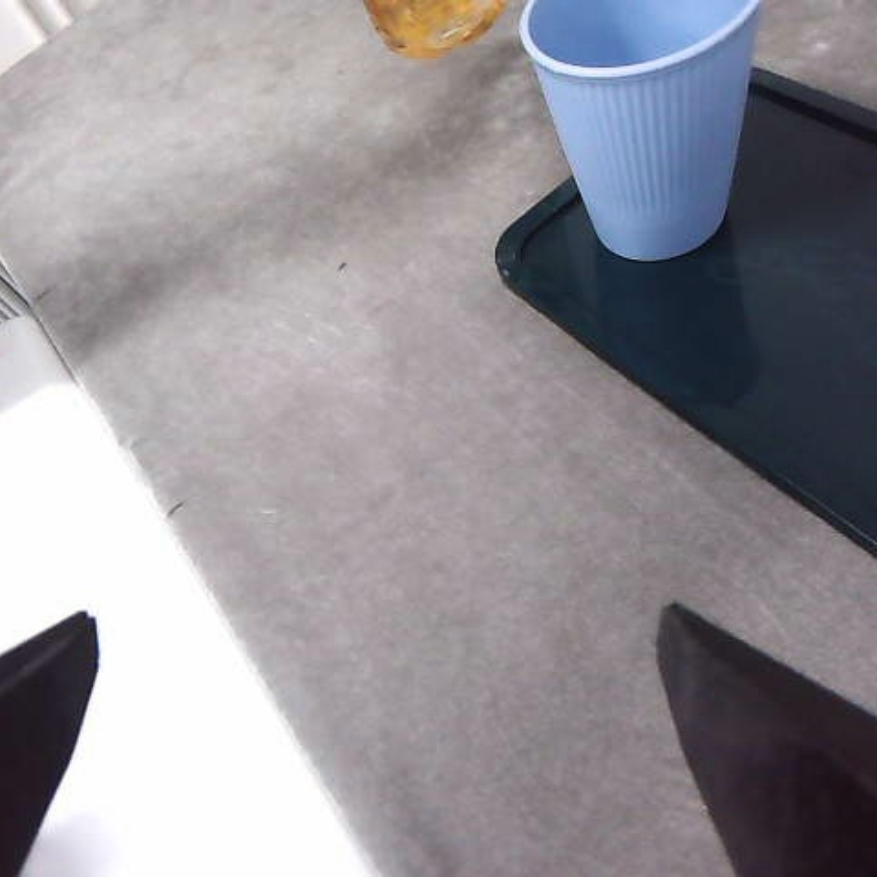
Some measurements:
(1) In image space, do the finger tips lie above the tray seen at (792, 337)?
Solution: No
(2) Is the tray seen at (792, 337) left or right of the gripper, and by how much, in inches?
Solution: Right by 6.3 in
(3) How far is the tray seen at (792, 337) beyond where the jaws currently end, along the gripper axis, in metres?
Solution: ~0.209 m
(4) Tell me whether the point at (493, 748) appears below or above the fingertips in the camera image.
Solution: Below
